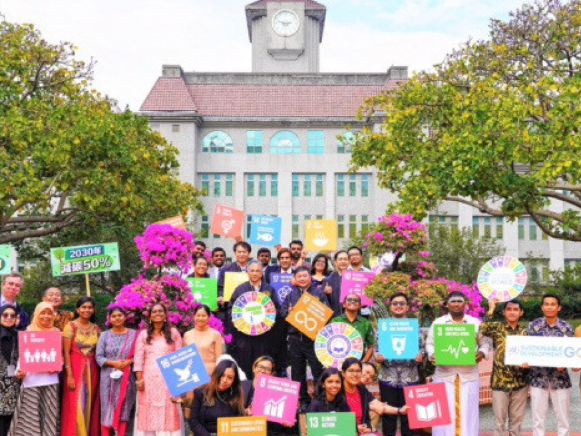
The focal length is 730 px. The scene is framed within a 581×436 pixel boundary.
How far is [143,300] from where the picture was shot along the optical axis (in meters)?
8.04

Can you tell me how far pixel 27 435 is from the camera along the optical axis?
7.44 m

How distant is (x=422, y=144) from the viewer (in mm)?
20583

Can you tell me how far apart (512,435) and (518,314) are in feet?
4.29

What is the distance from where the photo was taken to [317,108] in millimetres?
51157

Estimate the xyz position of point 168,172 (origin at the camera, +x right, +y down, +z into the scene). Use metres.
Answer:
(-4.46, -1.67, 26.48)

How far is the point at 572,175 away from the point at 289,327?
34.7 ft

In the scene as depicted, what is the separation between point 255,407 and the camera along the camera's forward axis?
657 cm

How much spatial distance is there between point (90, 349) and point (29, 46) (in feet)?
58.6

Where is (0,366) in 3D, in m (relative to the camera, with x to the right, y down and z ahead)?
(-2.97, 1.52, 7.42)

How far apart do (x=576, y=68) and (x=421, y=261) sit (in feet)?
48.1

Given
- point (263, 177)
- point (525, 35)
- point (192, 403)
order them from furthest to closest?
point (263, 177) > point (525, 35) > point (192, 403)

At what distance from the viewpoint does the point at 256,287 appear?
9.15 meters

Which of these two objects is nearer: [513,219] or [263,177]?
[513,219]

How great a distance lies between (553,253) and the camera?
4954cm

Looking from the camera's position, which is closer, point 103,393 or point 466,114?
point 103,393

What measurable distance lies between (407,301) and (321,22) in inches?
2268

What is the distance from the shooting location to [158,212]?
25.3 meters

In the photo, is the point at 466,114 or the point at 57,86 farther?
the point at 57,86

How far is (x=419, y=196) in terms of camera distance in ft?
62.7

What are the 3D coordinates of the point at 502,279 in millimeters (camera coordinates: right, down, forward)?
(2503, 733, 8570)

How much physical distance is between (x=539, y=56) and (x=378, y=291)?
15817 mm

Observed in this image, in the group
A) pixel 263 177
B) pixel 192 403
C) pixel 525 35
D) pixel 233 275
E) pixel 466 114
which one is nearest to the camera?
pixel 192 403
